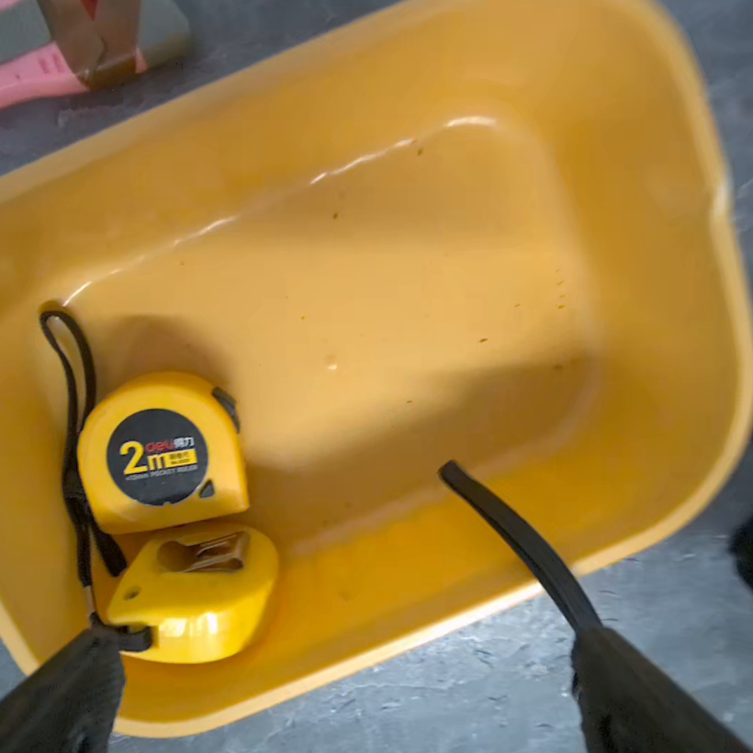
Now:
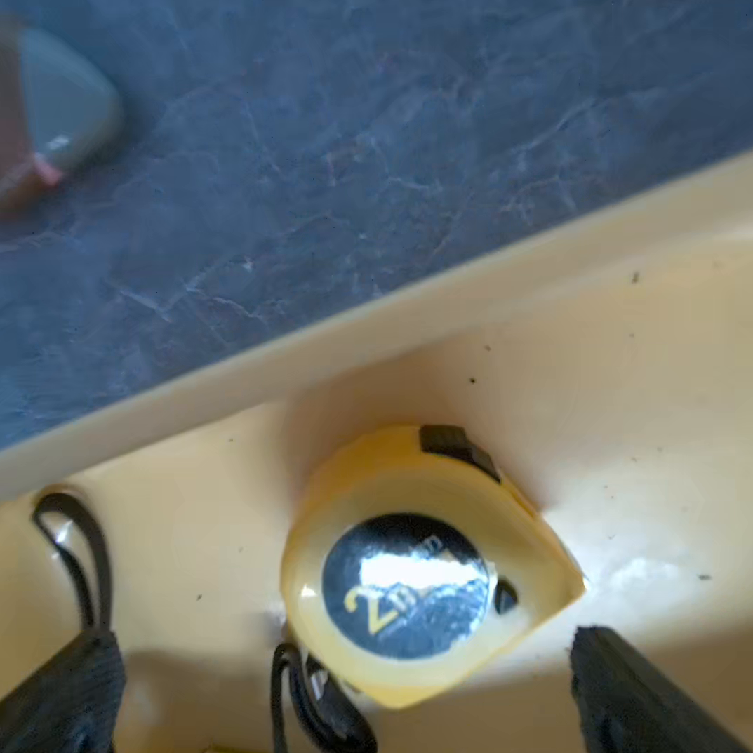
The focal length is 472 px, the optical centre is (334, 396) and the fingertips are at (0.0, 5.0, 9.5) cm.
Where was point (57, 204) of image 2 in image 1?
[131, 89]
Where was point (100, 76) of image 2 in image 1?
[183, 15]
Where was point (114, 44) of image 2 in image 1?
[193, 4]
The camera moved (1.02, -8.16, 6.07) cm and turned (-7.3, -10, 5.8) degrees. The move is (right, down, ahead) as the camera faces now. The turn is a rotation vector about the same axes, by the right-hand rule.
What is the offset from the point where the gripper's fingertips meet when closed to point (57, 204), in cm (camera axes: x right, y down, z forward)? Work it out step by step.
Same point in image 1: (131, 89)
Lens distortion: small, but non-square pixels can throw off triangulation
Estimated depth ≈ 11.6 cm
Right of the camera ≈ -6.8 cm
Down from the camera ≈ -4.4 cm
From the fingertips = (right, down, depth) - fingertips = (-6.8, -4.4, 11.6) - (0.0, 5.0, 9.5) = (-6.8, -9.4, 2.1) cm
If I closed now, would that point be between the fingertips? no
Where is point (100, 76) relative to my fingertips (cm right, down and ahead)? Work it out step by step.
Same point in image 1: (183, 15)
Lens distortion: small, but non-square pixels can throw off triangulation
Estimated depth ≈ 9.7 cm
Right of the camera ≈ -4.8 cm
Down from the camera ≈ -6.2 cm
From the fingertips = (right, down, depth) - fingertips = (-4.8, -6.2, 9.7) - (0.0, 5.0, 9.5) = (-4.8, -11.2, 0.2) cm
If I closed now, would that point be between the fingertips? no
